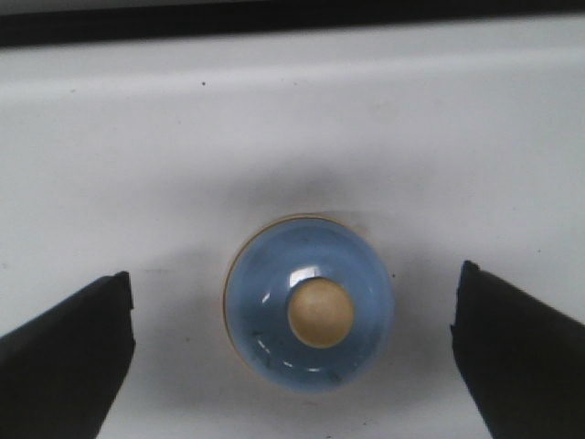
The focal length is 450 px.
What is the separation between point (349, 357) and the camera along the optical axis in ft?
0.469

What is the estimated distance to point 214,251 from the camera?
179 mm

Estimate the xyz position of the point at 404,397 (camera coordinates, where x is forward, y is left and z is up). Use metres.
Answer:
(0.179, -0.044, -0.079)

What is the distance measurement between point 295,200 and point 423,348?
7.9cm

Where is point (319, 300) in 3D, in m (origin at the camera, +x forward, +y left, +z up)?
(0.138, -0.008, -0.031)

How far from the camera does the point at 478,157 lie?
0.195 metres

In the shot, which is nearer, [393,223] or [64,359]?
[64,359]

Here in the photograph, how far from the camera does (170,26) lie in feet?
0.616

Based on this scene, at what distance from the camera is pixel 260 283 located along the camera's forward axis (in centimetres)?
14.5

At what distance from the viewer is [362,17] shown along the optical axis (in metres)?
0.197

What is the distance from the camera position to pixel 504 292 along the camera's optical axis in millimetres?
87

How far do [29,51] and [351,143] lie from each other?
0.444 ft

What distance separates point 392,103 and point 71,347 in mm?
156

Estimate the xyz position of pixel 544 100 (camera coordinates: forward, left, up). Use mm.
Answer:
(201, -111, 44)

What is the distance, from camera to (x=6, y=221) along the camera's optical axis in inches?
6.78

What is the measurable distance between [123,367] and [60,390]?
2.2cm

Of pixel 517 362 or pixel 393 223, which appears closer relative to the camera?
pixel 517 362

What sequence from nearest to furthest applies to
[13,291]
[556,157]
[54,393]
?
1. [54,393]
2. [13,291]
3. [556,157]

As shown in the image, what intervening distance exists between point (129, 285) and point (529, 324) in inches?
3.27

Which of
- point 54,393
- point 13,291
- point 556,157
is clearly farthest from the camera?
point 556,157

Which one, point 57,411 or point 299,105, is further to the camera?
point 299,105

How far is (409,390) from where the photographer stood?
18.0cm

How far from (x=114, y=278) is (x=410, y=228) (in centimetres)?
12.6
